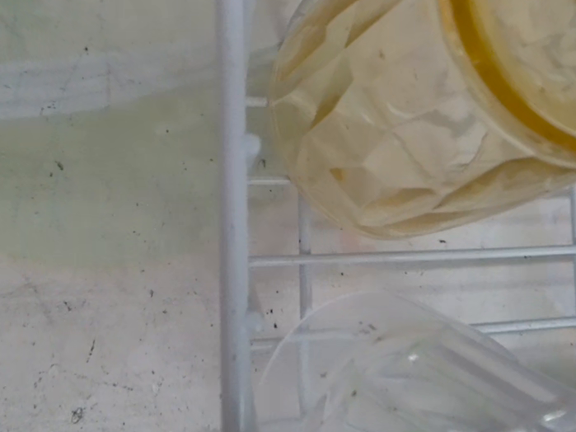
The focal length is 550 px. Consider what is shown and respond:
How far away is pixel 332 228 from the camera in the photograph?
8.51 inches

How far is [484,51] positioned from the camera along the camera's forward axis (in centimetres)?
9.4

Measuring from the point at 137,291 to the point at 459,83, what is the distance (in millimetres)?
134

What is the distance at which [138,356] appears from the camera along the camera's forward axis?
0.19 metres

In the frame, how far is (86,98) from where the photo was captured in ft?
0.61

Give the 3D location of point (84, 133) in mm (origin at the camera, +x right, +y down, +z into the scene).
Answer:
(-72, -27, 187)

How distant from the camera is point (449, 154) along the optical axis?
0.361 feet

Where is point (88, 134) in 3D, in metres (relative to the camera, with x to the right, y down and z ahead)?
(-0.070, -0.027, 0.187)

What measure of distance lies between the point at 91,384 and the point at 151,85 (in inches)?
3.92

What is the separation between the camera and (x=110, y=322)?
190 millimetres

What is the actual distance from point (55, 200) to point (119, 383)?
6.3 centimetres

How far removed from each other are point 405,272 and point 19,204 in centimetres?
14.6

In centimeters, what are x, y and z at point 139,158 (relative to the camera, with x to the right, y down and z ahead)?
(-5.4, -1.9, 19.3)

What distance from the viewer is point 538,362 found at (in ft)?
0.80

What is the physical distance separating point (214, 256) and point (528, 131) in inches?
4.99

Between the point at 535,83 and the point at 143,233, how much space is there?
136 millimetres

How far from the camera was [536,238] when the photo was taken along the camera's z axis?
0.807 feet

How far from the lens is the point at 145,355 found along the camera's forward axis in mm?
194
